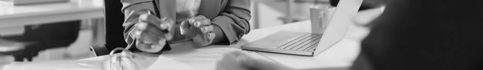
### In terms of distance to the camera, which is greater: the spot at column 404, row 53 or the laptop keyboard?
For the spot at column 404, row 53 versus the laptop keyboard, the deeper object is the laptop keyboard.

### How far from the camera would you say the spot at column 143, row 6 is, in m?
The spot at column 143, row 6 sits 2.12m from the camera.

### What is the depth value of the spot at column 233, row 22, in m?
From the lens, the spot at column 233, row 22 is about 2.24m away.

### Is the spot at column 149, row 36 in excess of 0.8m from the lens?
yes

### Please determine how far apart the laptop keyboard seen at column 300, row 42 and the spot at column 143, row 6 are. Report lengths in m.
A straight line from the laptop keyboard seen at column 300, row 42 to the spot at column 143, row 6 would be 0.64m long.

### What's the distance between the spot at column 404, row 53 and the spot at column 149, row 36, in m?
The estimated distance from the spot at column 149, row 36 to the spot at column 404, row 53 is 0.78m.

